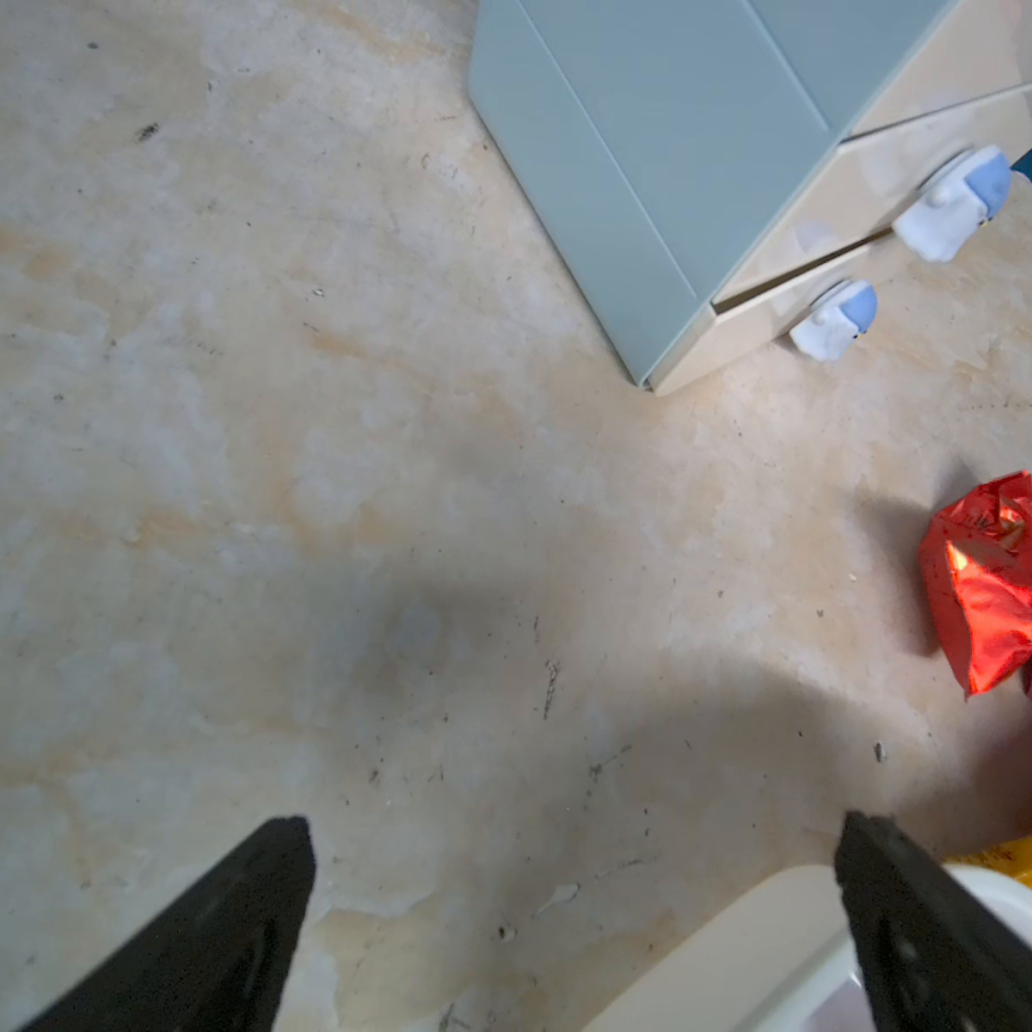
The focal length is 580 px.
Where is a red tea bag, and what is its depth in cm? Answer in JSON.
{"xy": [995, 578], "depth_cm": 20.5}
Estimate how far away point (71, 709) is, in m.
0.140
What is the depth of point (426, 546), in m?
0.178
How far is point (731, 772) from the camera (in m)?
0.190
